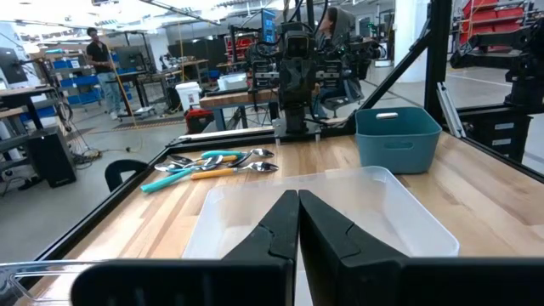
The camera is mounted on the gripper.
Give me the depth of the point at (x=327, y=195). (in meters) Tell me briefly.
From where the picture was taken, the point at (x=327, y=195) is about 0.419 m away.
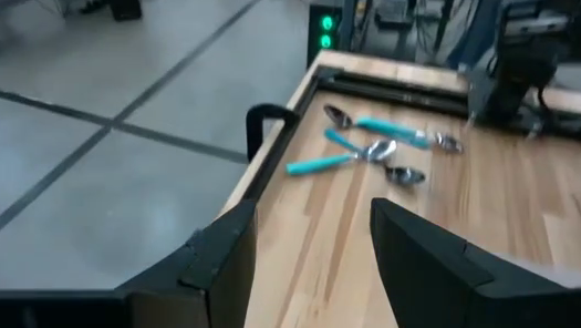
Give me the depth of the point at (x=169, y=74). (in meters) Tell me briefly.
From where the picture was taken, the point at (x=169, y=74) is about 2.516 m away.
